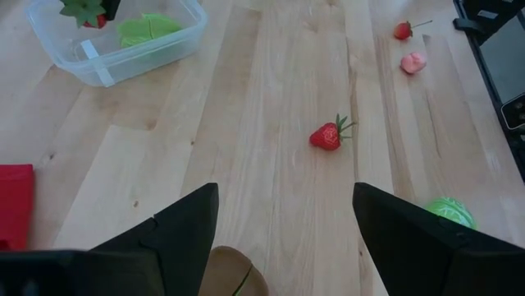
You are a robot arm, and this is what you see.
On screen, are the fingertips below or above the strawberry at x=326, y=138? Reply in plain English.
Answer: The fingertips appear below the strawberry at x=326, y=138 in the frame.
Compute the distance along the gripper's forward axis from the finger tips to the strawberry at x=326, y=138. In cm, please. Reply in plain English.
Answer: Looking down the gripper's axis, the fingertips are behind the strawberry at x=326, y=138 by 18.8 cm.
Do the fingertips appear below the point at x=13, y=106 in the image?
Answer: Yes.
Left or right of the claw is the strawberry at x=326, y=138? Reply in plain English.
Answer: The side of the gripper that the strawberry at x=326, y=138 is on is the right.
